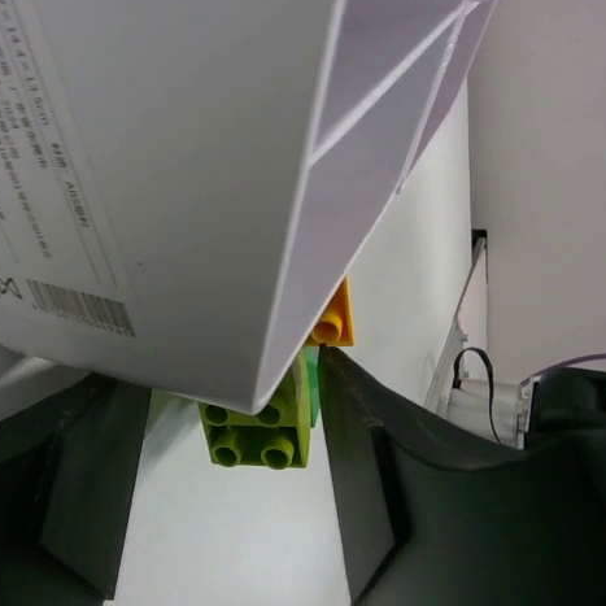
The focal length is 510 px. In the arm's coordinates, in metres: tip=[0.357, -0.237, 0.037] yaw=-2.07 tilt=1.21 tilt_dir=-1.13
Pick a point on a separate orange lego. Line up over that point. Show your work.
Separate orange lego: at (332, 330)
Spot straight below the gripper: (232, 358)
Gap right in the image: about 0.020 m
Gap up in the image: about 0.007 m
Image right, in the arm's axes = (cos(yaw), sin(yaw)) = (cos(-2.07), sin(-2.07)) = (-0.479, -0.878)
Image up, in the arm's axes = (-sin(yaw), cos(yaw)) = (0.878, -0.479)
Move = gap right * image right + gap up * image up = 0.020 * (-0.479, -0.878) + 0.007 * (0.878, -0.479) = (-0.003, -0.021) m
New position = tip + move = (0.357, -0.237) + (-0.003, -0.021) = (0.354, -0.258) m
Distance to move = sqrt((-0.003)^2 + (-0.021)^2) = 0.021 m
Already lined up (within 0.02 m)? 0.021 >= 0.02, so no
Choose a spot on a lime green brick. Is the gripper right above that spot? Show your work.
Lime green brick: at (271, 437)
Spot straight below the gripper: (232, 358)
Gap right in the image: about 0.009 m
Gap up in the image: about -0.025 m
Image right, in the arm's axes = (cos(yaw), sin(yaw)) = (cos(-2.07), sin(-2.07)) = (-0.479, -0.878)
Image up, in the arm's axes = (-sin(yaw), cos(yaw)) = (0.878, -0.479)
Move = gap right * image right + gap up * image up = 0.009 * (-0.479, -0.878) + (-0.025) * (0.878, -0.479) = (-0.026, 0.004) m
New position = tip + move = (0.357, -0.237) + (-0.026, 0.004) = (0.331, -0.233) m
Distance to move = sqrt((-0.026)^2 + 0.004^2) = 0.026 m
Lined up (within 0.02 m)? 0.026 >= 0.02, so no
